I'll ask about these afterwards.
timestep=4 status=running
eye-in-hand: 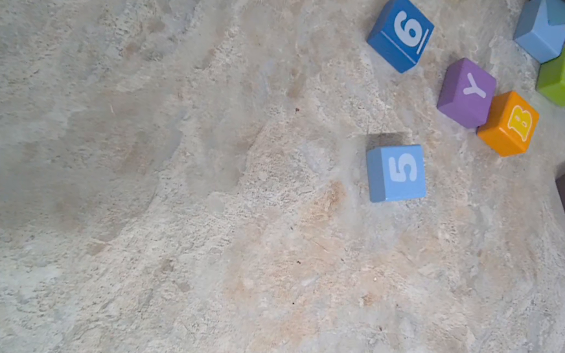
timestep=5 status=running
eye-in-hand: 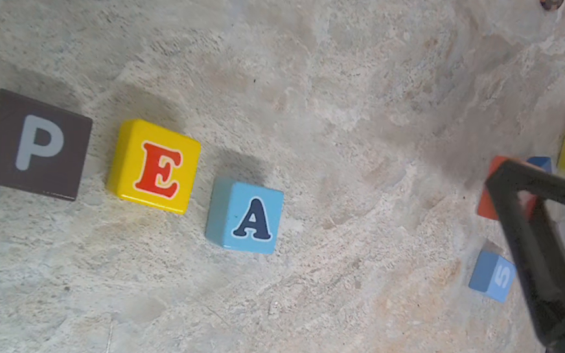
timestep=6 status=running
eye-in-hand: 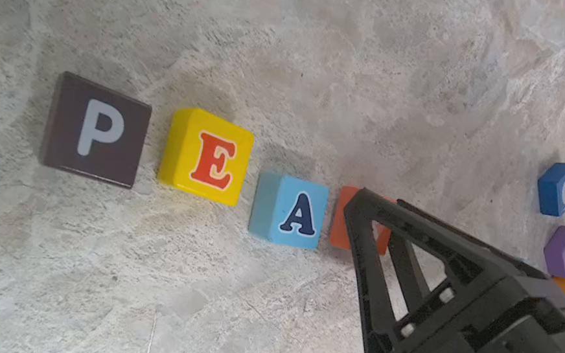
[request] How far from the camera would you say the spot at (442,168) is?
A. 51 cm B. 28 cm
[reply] B
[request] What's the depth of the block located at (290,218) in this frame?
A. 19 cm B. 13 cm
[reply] A
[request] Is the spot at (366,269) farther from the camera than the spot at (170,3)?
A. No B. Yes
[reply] B
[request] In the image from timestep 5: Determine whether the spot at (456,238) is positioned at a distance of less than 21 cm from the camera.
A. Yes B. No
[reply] B
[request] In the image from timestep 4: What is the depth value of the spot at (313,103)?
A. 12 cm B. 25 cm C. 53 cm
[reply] B
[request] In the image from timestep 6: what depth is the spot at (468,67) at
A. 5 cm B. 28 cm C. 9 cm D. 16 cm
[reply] B
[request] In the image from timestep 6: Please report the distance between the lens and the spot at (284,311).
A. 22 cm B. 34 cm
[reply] A
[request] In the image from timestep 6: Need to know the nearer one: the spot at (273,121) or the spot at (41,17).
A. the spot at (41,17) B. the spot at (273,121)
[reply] A
